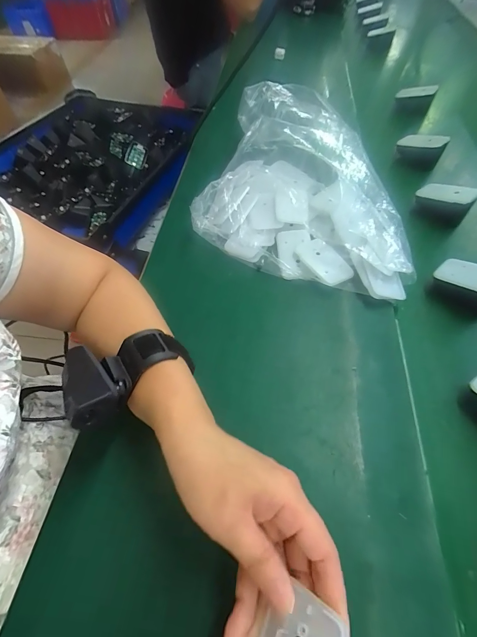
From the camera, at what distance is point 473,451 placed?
27.3 cm

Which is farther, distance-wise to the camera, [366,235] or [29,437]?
[366,235]

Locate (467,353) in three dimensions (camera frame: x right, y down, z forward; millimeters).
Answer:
(233, 35, 316)

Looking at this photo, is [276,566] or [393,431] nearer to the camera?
[276,566]

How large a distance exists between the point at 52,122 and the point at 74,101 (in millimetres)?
103

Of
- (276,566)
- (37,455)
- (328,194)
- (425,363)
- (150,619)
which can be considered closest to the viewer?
(276,566)

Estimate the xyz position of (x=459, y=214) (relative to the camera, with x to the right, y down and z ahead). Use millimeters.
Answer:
(286, -134, 402)

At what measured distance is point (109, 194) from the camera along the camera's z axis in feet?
2.30

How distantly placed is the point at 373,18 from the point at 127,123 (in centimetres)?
64.8

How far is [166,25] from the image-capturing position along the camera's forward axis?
899mm

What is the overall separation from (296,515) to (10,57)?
2669mm

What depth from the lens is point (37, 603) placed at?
0.22 metres

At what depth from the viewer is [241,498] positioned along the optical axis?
0.564 ft

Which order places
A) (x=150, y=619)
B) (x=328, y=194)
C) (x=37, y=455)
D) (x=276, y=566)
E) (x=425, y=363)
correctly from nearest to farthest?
(x=276, y=566) < (x=150, y=619) < (x=37, y=455) < (x=425, y=363) < (x=328, y=194)

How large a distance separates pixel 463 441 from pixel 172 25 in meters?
1.20

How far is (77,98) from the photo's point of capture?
2.776ft

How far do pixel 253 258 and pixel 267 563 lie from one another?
29.9 cm

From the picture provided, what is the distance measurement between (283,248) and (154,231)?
483mm

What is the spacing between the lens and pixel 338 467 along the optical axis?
0.836 ft

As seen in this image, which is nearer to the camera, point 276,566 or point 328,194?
point 276,566

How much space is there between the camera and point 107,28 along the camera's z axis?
2.09 metres

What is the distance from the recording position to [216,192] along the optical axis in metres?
0.41

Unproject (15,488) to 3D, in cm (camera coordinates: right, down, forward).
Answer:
(-18.5, 14.1, 25.8)
